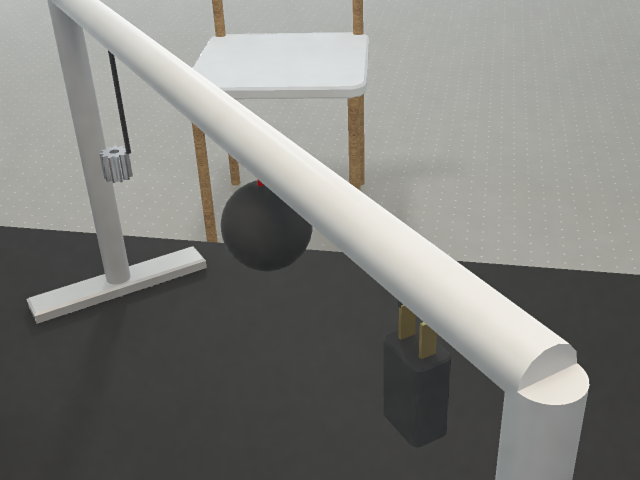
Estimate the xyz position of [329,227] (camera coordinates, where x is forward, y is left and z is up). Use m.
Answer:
(0.292, -0.003, 0.005)

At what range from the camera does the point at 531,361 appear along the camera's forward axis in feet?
0.708

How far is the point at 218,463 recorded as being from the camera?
562 mm

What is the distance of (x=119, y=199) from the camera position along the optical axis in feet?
7.947

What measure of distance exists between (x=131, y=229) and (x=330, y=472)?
1808 mm

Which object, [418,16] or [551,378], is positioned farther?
[418,16]

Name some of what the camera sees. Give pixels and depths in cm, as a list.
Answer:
- ball (263, 229): 35.7 cm

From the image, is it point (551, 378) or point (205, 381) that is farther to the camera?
point (205, 381)

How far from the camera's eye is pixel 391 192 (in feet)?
7.863

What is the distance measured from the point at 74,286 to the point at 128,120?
230.2 cm

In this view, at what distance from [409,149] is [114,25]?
2.199 meters

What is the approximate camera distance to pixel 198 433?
587 mm

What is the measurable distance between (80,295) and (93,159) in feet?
0.425

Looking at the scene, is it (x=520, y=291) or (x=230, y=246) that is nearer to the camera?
(x=230, y=246)

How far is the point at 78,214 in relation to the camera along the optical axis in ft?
7.719

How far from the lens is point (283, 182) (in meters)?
0.319

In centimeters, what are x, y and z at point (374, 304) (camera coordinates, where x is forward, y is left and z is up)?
(71.3, -4.8, -5.7)

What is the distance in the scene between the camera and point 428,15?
153.78 inches
